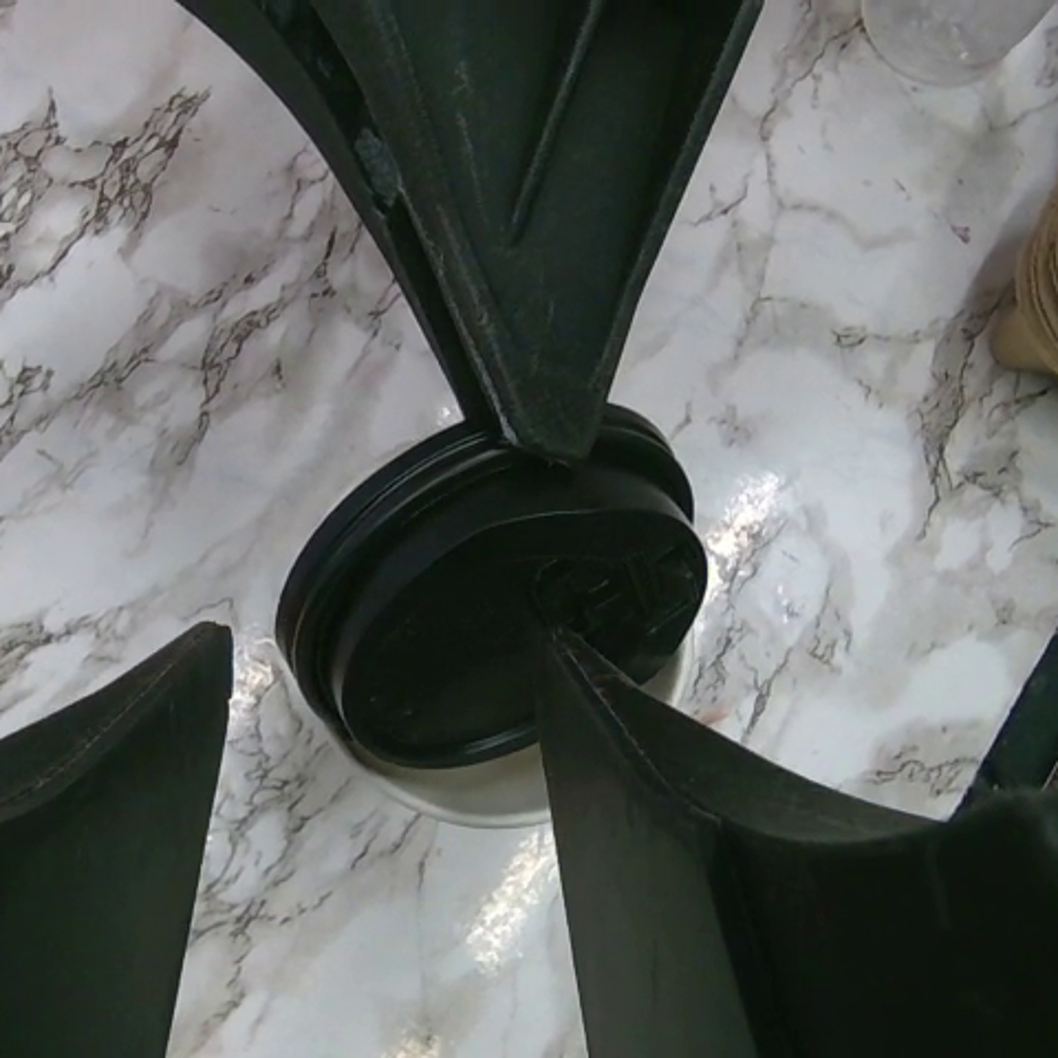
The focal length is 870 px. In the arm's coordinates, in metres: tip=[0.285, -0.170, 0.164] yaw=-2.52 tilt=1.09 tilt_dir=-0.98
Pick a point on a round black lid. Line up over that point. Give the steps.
Round black lid: pixel (446, 640)
Spot straight below the gripper: (380, 649)
Offset right in the image ~ 0.012 m
Offset up in the image ~ 0.003 m
Image right, in the arm's axes = (cos(yaw), sin(yaw)) = (cos(-2.52), sin(-2.52)) = (-0.813, -0.582)
Image up, in the arm's axes = (-sin(yaw), cos(yaw)) = (0.582, -0.813)
Move = offset right * image right + offset up * image up = 0.012 * (-0.813, -0.582) + 0.003 * (0.582, -0.813) = (-0.008, -0.009) m
Goal = tip + move = (0.285, -0.170) + (-0.008, -0.009) = (0.277, -0.179) m
Length of the move = sqrt((-0.008)**2 + (-0.009)**2) = 0.012 m
Lined up already (within 0.02 m)? 0.012 < 0.02, so yes
